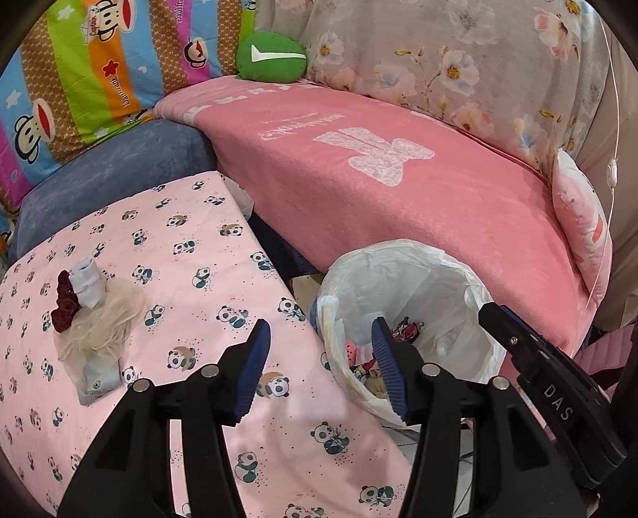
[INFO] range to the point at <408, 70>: 0.709 metres.
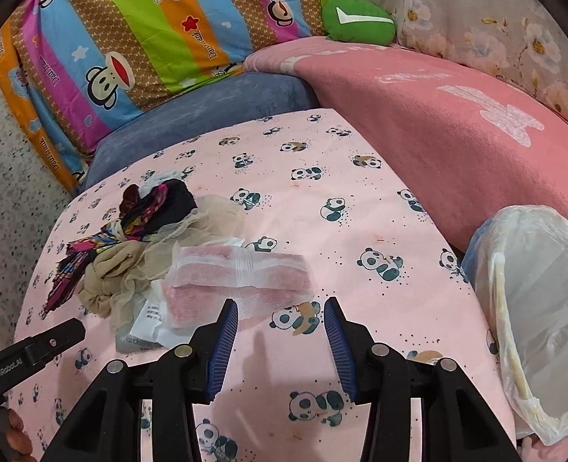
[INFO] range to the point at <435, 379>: 0.059 metres.
